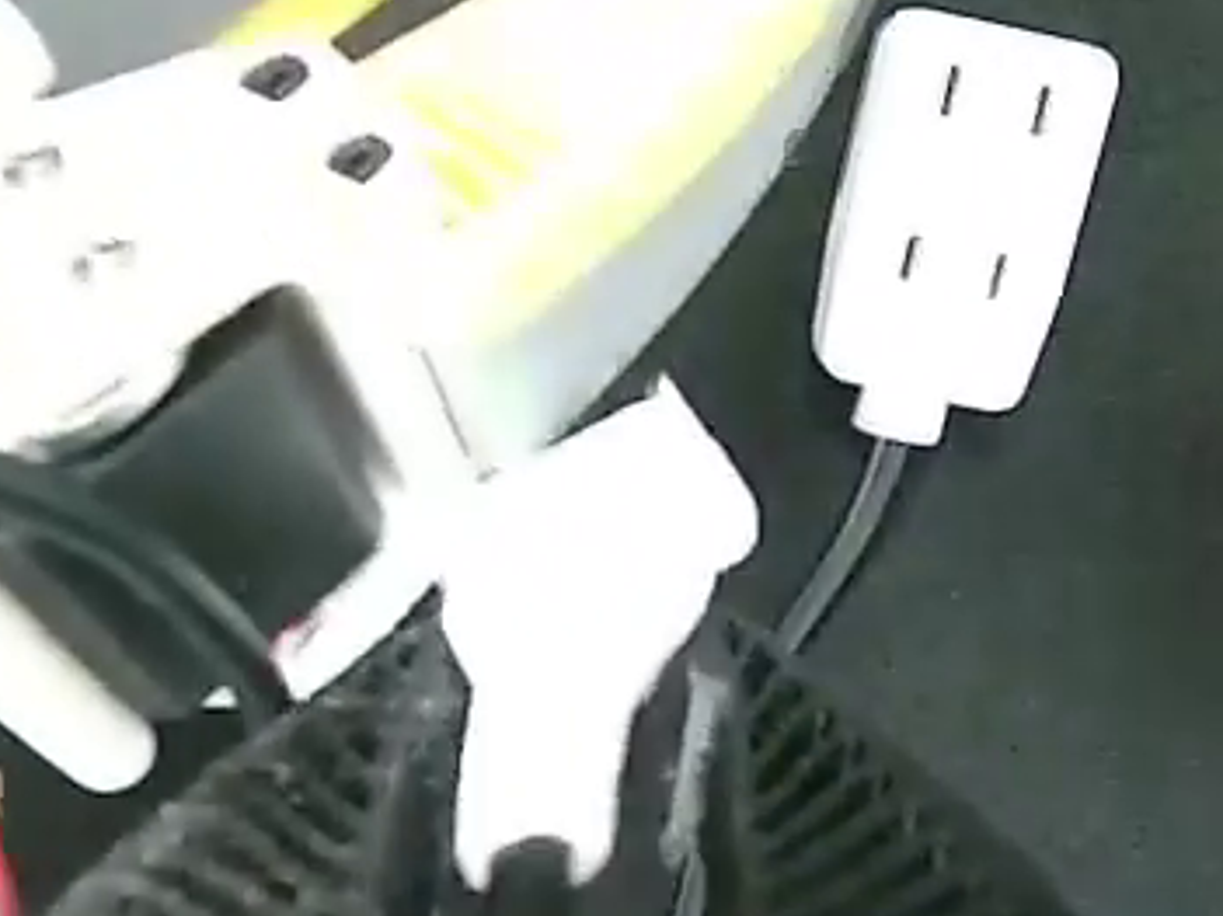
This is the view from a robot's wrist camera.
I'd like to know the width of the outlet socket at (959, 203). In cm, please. Close to 3.3 centimetres.
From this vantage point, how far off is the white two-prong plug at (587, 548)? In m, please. I'd estimate 0.130 metres.
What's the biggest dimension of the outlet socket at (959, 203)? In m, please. Roughly 0.057 metres.
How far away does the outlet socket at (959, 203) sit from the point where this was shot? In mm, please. I'd estimate 212 millimetres.
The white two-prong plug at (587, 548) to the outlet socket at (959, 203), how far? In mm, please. Roughly 103 millimetres.
